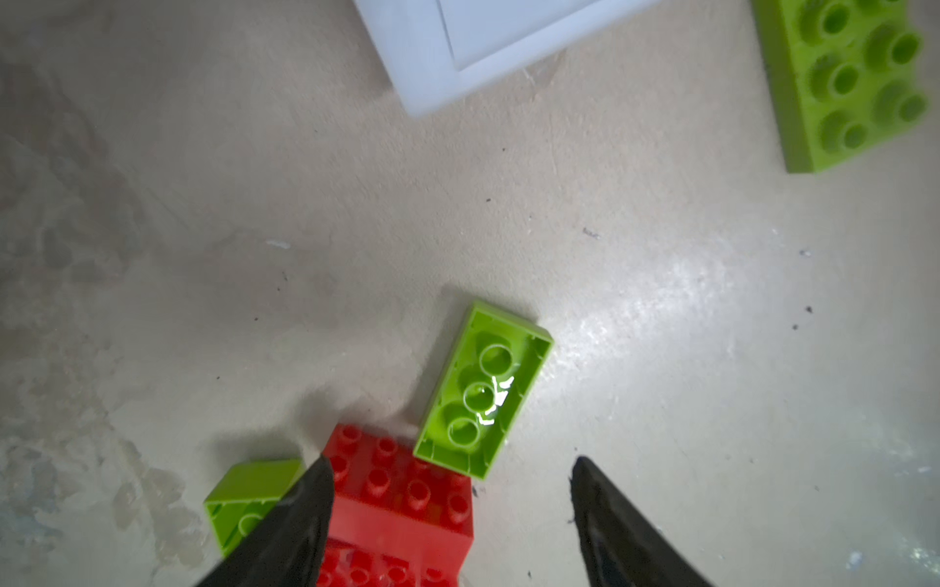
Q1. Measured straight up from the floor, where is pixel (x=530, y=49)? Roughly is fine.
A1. Approximately 0.03 metres

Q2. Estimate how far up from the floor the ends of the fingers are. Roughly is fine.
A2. Approximately 0.05 metres

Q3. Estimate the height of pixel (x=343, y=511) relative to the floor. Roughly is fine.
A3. Approximately 0.03 metres

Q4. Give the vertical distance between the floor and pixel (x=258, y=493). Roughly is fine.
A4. Approximately 0.02 metres

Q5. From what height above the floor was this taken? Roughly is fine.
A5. Approximately 0.12 metres

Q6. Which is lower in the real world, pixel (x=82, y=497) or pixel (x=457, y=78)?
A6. Pixel (x=82, y=497)

